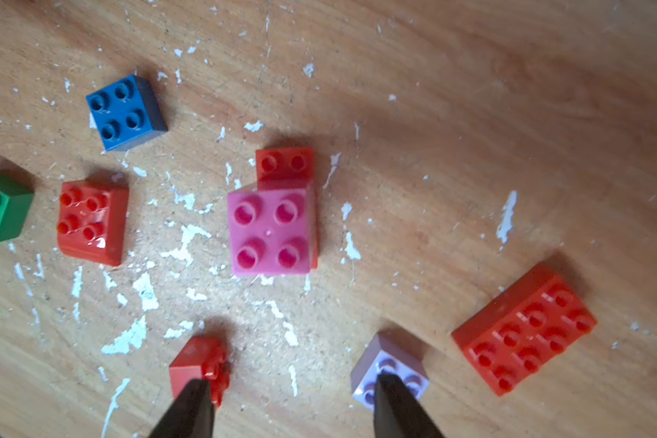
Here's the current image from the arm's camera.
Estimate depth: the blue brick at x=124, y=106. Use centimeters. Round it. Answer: 20 centimeters
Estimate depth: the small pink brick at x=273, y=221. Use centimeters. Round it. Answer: 15 centimeters
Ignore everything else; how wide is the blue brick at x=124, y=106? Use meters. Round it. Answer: 0.04 meters
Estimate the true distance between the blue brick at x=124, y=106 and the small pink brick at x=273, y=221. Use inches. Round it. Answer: 5 inches
